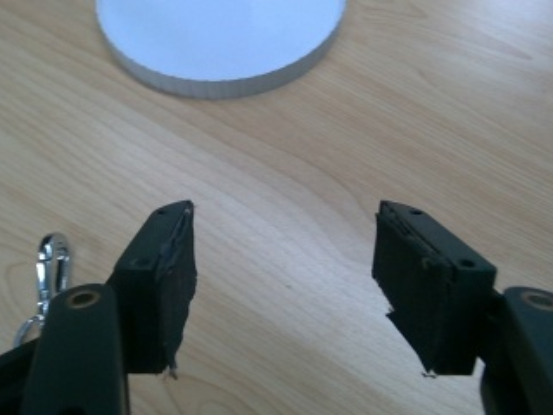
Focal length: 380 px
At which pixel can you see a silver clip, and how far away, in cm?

[50, 274], 16.6 cm

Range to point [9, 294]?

Depth: 17.5 cm.

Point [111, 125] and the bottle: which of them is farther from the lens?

I don't see any bottle in this image.

